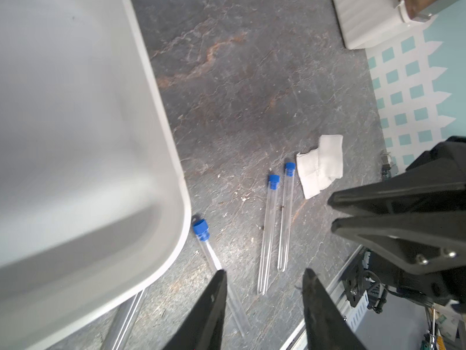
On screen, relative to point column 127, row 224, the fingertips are lower.
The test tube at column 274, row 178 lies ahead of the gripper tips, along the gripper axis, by 20 centimeters.
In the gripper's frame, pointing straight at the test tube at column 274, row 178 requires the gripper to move down.
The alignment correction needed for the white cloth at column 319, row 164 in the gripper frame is 11 centimeters right and 7 centimeters down.
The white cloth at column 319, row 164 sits 30 centimeters from the gripper's fingertips.
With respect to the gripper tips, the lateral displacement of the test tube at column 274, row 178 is 2 centimeters right.
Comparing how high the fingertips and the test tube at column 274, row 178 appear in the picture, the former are lower.
